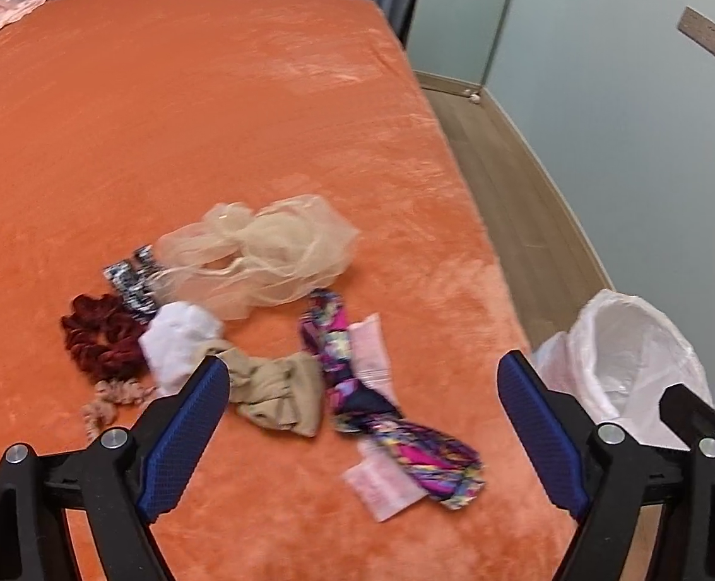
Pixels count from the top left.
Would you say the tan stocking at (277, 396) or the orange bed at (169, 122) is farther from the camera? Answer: orange bed
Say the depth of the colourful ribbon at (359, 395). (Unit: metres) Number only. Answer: 0.274
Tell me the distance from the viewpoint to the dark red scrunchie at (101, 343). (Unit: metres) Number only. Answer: 0.268
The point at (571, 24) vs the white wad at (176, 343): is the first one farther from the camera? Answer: Yes
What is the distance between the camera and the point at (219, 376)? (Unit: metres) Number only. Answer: 0.110
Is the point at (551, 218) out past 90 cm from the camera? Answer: Yes
